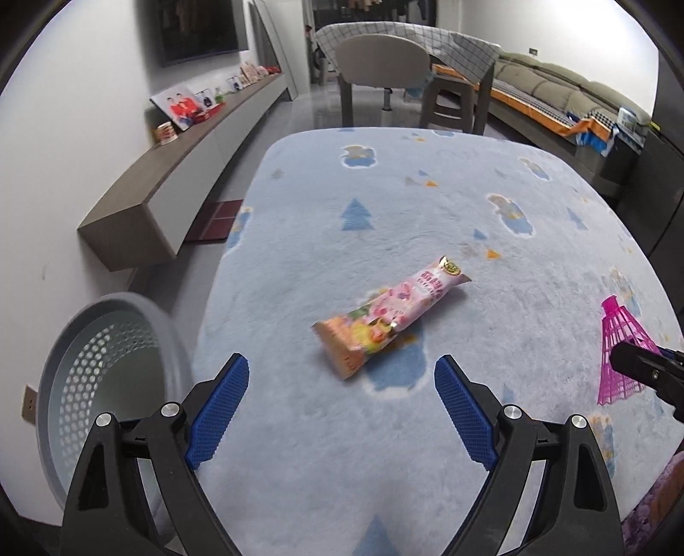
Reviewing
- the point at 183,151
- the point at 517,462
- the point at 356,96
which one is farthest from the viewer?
the point at 356,96

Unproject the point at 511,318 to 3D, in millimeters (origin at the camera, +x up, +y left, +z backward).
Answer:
(-28, -145, -192)

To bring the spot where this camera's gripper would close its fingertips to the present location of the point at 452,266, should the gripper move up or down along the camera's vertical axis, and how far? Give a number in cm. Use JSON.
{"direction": "up", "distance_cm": 5.1}

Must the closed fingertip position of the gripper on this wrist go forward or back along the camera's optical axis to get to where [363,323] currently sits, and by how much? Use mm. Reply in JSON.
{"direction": "forward", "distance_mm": 50}

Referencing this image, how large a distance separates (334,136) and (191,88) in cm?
126.3

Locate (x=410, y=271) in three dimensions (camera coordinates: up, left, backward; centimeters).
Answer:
(1.3, -6.0, -22.7)

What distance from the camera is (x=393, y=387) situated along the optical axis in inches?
6.55

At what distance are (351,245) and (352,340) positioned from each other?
109 millimetres

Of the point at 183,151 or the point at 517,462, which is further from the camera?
the point at 183,151

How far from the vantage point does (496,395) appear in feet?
0.51

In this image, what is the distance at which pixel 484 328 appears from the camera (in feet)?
0.62

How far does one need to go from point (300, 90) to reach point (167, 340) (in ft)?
11.68

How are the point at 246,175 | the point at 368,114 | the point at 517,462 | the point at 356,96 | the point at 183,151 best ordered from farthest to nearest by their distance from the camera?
1. the point at 356,96
2. the point at 368,114
3. the point at 246,175
4. the point at 183,151
5. the point at 517,462

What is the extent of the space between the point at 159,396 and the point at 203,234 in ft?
2.58

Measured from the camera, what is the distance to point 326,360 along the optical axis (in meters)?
0.18

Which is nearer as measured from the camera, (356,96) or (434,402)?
(434,402)

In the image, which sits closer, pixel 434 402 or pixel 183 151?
pixel 434 402

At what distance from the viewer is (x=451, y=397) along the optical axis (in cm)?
9.1

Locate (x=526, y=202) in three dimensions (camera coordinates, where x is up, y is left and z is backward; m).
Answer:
(0.121, -0.265, -0.297)

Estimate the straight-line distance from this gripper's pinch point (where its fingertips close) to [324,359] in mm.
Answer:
55

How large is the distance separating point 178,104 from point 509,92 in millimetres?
2251

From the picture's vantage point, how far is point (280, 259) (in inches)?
9.50

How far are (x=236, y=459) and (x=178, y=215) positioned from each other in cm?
70.6

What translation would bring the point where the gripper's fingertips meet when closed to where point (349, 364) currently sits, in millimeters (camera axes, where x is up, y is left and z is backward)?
(-16, -5, -36)

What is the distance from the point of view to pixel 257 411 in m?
0.16

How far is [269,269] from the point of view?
0.23 meters

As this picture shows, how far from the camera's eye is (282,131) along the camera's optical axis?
168.1 centimetres
